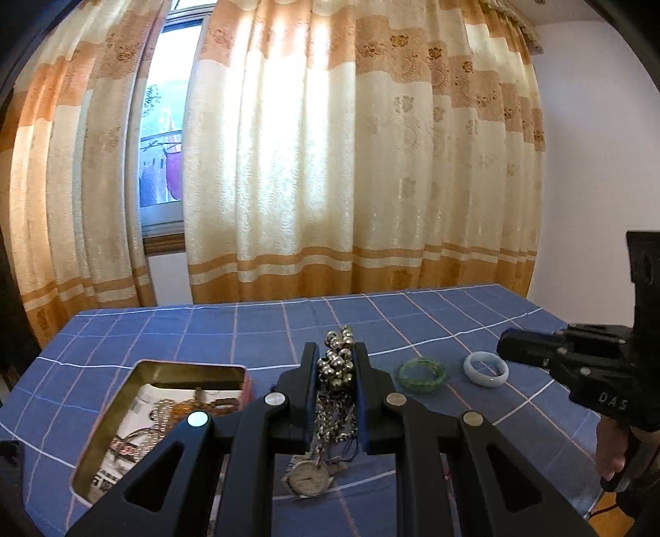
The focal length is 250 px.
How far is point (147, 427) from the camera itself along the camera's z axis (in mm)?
188

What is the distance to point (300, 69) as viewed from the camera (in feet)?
1.94

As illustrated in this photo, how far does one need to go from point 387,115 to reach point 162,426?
1.01 m

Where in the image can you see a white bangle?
(486, 369)

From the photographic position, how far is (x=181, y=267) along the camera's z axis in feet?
2.57

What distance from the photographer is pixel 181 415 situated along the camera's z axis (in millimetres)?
205

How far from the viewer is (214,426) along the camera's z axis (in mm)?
67

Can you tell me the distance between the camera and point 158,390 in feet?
0.79

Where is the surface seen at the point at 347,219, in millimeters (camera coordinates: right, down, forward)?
(50, -216, 808)

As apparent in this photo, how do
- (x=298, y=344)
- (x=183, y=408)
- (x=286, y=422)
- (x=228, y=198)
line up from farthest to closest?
(x=228, y=198), (x=298, y=344), (x=183, y=408), (x=286, y=422)

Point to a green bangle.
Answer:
(422, 374)

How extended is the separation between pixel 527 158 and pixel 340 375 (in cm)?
161.9

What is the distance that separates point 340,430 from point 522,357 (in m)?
0.13

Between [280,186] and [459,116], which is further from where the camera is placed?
[459,116]

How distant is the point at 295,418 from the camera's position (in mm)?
74

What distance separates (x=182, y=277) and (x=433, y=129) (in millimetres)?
1077

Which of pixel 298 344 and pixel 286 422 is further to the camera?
pixel 298 344

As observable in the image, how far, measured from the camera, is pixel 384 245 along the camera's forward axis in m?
0.90

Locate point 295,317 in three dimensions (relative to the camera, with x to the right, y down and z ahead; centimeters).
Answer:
(-6.7, 5.7, 45.2)

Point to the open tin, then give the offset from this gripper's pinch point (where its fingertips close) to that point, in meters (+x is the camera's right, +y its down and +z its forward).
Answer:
(165, 368), offset (-0.200, 0.064, 0.114)
